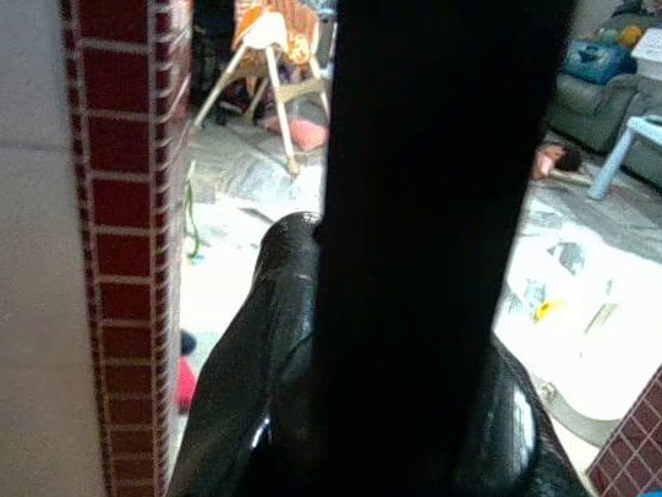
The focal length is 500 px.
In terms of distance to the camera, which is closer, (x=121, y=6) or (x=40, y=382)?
(x=121, y=6)

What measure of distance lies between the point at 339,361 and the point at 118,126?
35.4 centimetres

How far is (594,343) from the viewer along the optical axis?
4.417ft

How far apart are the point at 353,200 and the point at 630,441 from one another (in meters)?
1.160

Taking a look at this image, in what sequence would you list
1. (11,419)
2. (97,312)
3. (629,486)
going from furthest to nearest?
1. (629,486)
2. (11,419)
3. (97,312)

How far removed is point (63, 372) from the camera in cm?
49.6

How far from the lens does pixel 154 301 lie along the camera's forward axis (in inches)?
17.90

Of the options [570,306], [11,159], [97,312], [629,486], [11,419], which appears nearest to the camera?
[11,159]

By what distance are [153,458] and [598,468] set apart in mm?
916

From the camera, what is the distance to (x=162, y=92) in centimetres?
35.1

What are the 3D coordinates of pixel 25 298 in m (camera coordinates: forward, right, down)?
(0.443, -0.277, 0.045)

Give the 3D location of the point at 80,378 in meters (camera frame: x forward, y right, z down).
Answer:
(0.501, -0.255, 0.132)

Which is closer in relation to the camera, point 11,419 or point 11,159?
point 11,159

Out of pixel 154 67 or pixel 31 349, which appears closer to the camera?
pixel 154 67

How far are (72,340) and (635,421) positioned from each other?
100.2 centimetres

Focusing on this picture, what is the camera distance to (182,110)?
1.388ft

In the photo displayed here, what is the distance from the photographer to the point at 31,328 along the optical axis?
18.18 inches

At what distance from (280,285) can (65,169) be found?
362mm

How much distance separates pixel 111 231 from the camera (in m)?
0.410

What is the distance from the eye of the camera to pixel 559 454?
6.9 centimetres

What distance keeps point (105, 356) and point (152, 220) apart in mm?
167

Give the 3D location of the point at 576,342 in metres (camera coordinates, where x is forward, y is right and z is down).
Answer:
(1.343, 0.644, 0.244)

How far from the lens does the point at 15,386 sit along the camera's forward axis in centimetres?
50.2
